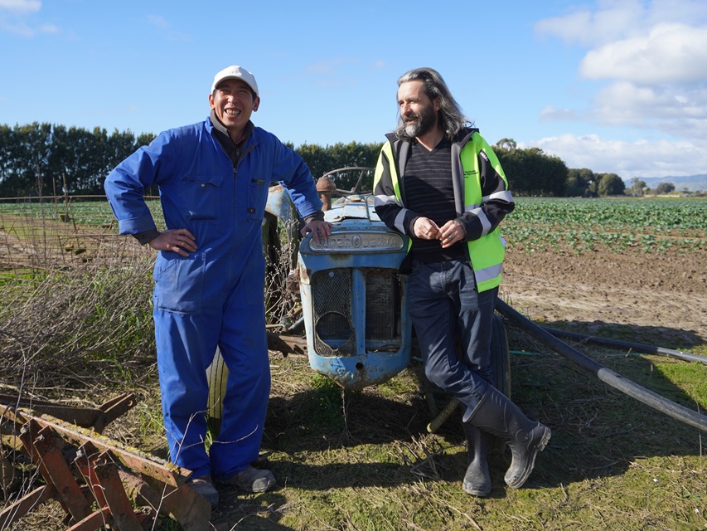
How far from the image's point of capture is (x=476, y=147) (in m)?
3.15

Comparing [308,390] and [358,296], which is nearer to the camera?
[358,296]

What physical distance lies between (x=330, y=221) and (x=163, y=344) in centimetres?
138

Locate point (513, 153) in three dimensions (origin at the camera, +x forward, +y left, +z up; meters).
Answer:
(65.43, -17.74, 12.37)

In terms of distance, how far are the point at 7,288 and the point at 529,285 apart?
22.0ft

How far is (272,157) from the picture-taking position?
3.36m

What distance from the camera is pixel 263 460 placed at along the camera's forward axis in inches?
135

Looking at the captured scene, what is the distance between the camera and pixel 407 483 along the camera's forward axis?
3.23 metres

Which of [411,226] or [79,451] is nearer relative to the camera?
[79,451]

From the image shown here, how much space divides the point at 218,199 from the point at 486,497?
6.92 ft

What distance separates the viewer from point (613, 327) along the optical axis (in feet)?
21.2

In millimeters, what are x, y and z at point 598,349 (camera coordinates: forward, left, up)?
(5606, -2319, -797)

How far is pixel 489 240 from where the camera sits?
315 centimetres

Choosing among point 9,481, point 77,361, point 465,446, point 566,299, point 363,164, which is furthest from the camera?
point 363,164

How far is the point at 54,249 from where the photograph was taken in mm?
5800

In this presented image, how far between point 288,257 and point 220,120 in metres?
1.98

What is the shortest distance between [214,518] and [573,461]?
83.5 inches

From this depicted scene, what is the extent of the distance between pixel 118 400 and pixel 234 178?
1400mm

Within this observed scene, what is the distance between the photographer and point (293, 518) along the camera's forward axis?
2.89 metres

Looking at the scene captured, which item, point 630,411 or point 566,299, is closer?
point 630,411

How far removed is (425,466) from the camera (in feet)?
11.2

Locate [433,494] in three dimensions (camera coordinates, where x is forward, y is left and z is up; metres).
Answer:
(3.13, -0.43, -1.22)

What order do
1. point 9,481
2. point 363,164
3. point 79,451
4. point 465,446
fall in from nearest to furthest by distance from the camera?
point 79,451
point 9,481
point 465,446
point 363,164
